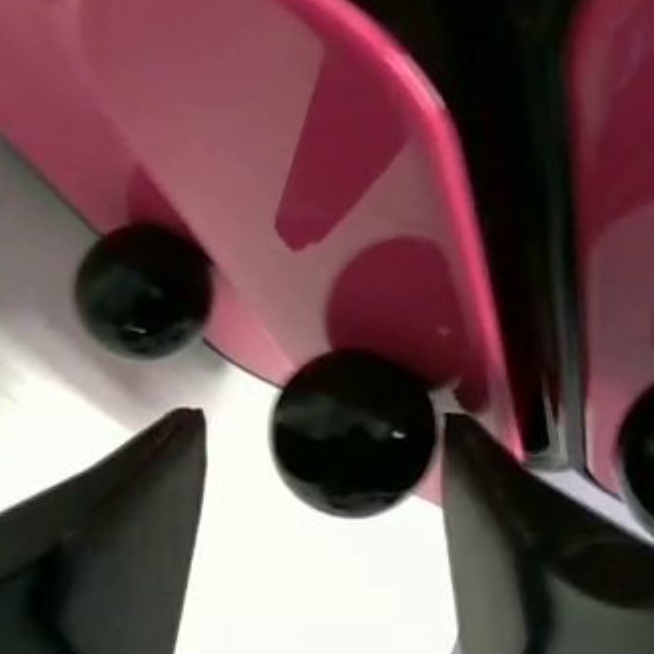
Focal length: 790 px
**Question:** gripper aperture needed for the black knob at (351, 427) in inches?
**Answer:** Roughly 1.1 inches.

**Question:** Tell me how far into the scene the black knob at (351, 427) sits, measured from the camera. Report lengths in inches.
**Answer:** It's 5.0 inches away.

